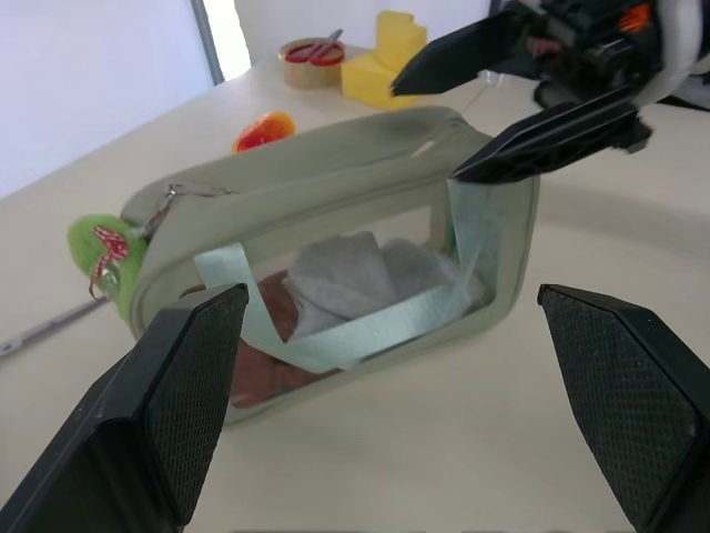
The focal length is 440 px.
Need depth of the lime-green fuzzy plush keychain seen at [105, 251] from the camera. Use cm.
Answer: Somewhere near 23.7 centimeters.
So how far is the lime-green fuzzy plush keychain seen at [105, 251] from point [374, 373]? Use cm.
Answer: ~19.2 centimeters
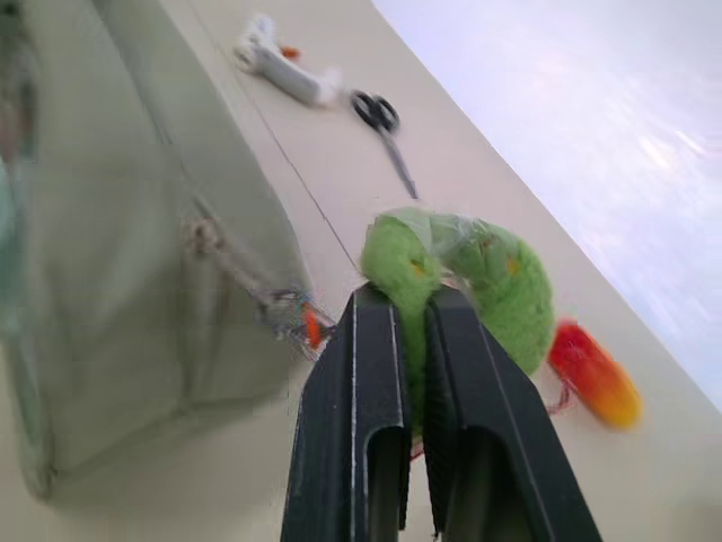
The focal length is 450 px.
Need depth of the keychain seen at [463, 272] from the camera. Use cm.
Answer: Somewhere near 10.9 centimeters.
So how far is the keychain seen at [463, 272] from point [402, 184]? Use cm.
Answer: ~37.1 centimeters
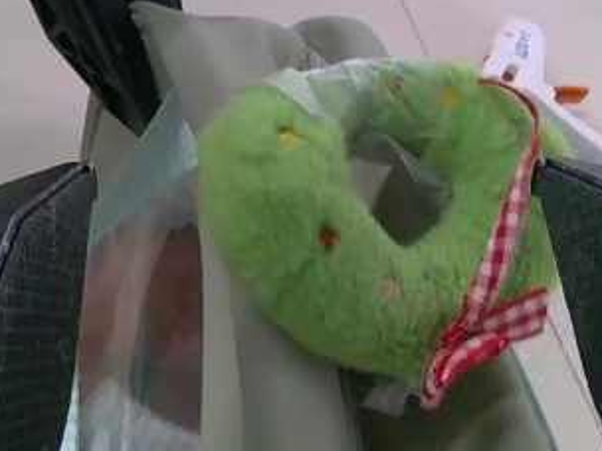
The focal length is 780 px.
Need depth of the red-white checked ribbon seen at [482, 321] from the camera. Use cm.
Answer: Somewhere near 12.4 centimeters.
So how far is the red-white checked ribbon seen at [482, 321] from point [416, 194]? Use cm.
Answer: ~2.9 centimeters
